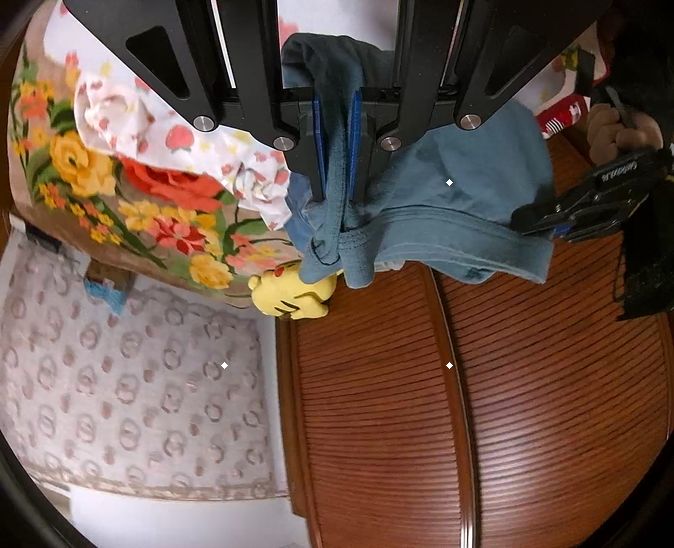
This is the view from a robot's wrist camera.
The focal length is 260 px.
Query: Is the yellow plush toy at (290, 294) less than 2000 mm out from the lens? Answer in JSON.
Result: {"result": true}
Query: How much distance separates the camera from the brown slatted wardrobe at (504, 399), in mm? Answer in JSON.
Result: {"result_mm": 534}
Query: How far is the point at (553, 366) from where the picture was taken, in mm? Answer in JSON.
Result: {"result_mm": 471}
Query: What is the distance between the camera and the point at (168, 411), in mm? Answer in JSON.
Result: {"result_mm": 1226}
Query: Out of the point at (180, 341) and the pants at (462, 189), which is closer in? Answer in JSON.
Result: {"result": "pants at (462, 189)"}
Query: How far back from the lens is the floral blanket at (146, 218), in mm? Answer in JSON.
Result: {"result_mm": 731}
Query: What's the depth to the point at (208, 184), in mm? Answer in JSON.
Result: {"result_mm": 664}
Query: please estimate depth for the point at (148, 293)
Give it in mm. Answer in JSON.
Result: {"result_mm": 1462}
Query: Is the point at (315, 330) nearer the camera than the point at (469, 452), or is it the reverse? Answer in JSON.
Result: {"result": "point at (469, 452)"}
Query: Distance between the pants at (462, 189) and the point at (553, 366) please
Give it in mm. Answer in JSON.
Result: {"result_mm": 650}
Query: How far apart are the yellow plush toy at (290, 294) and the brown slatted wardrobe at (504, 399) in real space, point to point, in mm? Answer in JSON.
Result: {"result_mm": 822}
